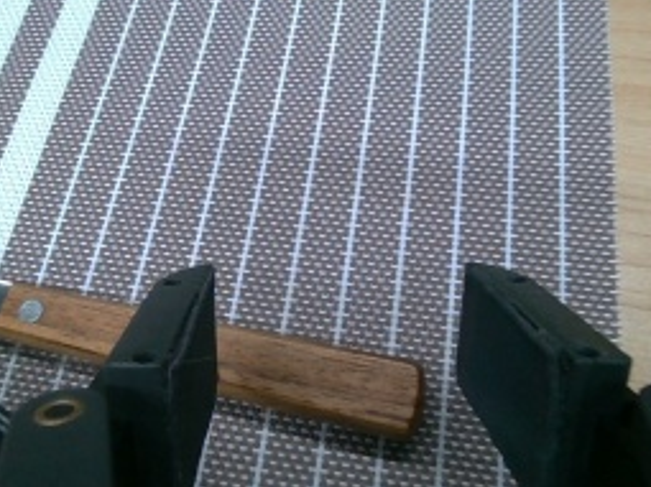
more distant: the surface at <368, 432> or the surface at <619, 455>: surface at <368, 432>
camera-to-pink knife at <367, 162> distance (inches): not found
